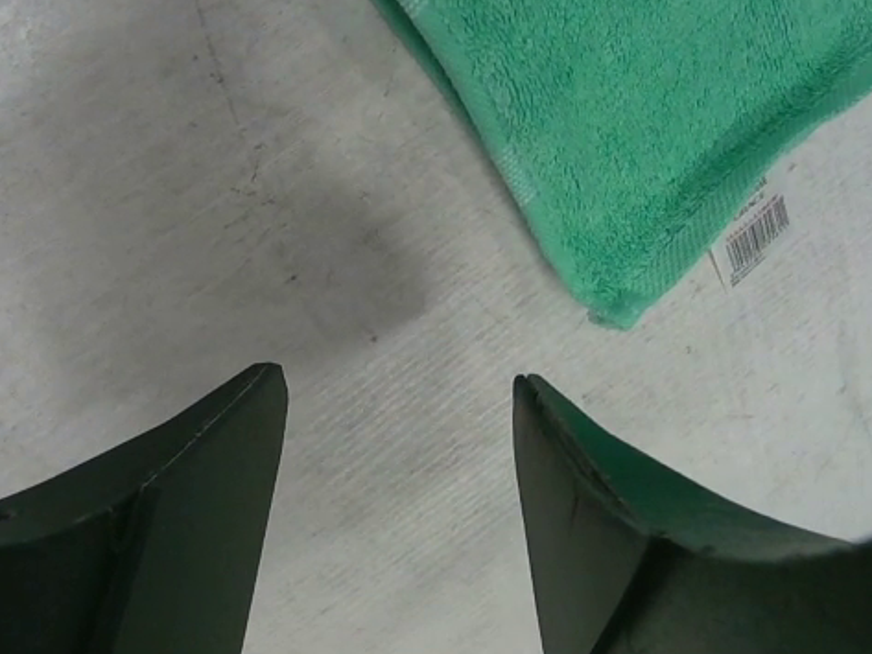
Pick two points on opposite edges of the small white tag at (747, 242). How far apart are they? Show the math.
True size: about 3.0 cm
Opposite edges: (721, 279), (783, 194)
Apparent size = sqrt((783 - 721)^2 + (279 - 194)^2) = 105 px
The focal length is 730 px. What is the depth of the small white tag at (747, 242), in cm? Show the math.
Distance = focal length * true size / apparent size = 730 * 3.0 / 105 = 20.9 cm
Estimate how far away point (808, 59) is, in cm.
18.2
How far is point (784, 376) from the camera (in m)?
0.243
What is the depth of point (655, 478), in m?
0.090
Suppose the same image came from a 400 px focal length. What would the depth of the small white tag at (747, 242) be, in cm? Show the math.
Distance = focal length * true size / apparent size = 400 * 3.0 / 105 = 11.4 cm
